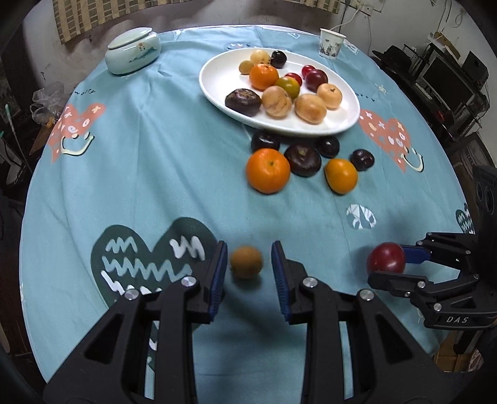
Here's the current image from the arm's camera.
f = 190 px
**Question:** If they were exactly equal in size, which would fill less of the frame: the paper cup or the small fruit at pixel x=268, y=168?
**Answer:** the paper cup

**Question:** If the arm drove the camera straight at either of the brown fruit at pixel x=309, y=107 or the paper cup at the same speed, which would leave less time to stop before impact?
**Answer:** the brown fruit

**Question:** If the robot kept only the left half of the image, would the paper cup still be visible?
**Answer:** no

